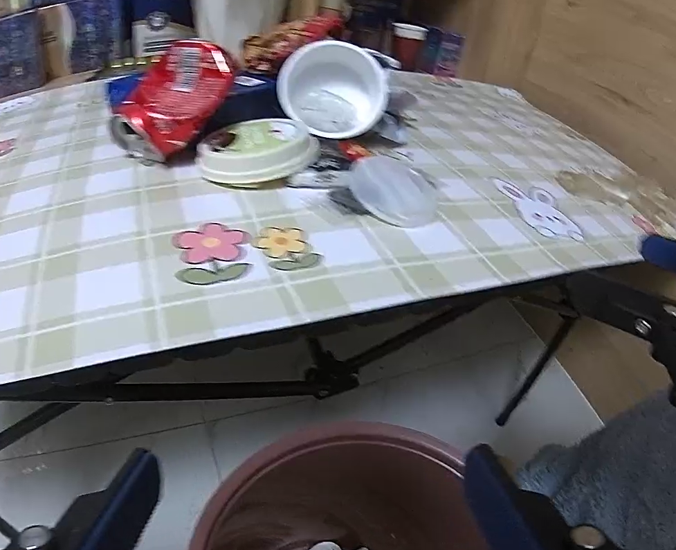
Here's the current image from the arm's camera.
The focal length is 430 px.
Distance of the surface at (450, 277) from the lens? Measure in millimetres. Tell me briefly. -> The depth is 243 millimeters.
Can you tell how far the green-checked worktop at (48, 260) is from the camera? Measure in millimetres. Tell me briefly. -> Depth: 203 millimeters.
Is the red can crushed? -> Yes, the red can is crushed.
From where this photo was taken, how far away is the round brown plastic bin at (236, 517)? Measure in millimetres. Tell me briefly. -> I'd say 283 millimeters.
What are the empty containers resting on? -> They are on a folding table with a checked, cartoon-print top.
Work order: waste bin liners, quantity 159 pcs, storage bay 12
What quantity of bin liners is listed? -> 159 pcs
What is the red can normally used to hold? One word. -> Drinks
what is distance of the surface at (486, 364) to the camera
Measure in millimetres. Tell me briefly. -> 863 millimeters.
